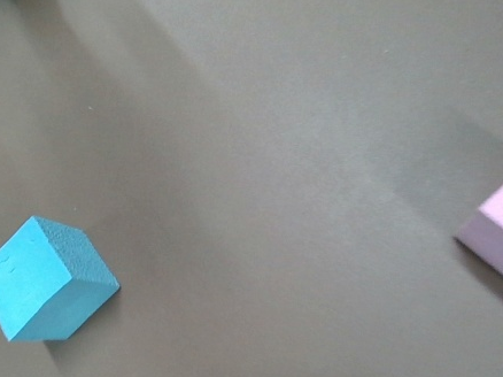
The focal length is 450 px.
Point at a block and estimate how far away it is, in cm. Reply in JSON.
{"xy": [46, 281], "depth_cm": 28.7}
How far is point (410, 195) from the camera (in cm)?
27.5
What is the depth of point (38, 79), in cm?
40.9
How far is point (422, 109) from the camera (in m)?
0.282
